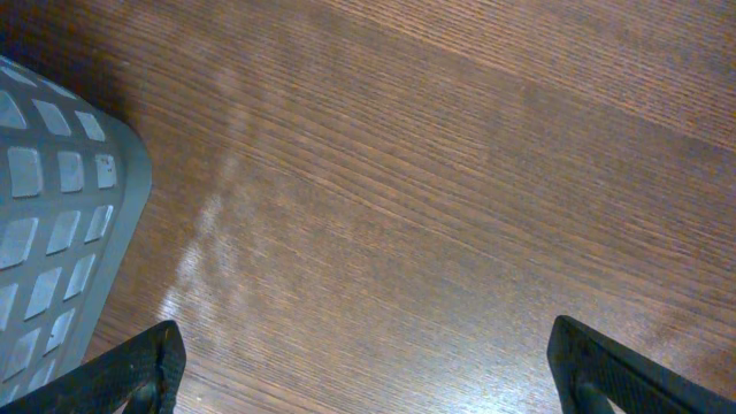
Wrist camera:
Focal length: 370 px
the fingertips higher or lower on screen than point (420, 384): higher
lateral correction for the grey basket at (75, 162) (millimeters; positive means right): -140
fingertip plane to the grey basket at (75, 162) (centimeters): 10
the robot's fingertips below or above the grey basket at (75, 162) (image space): below
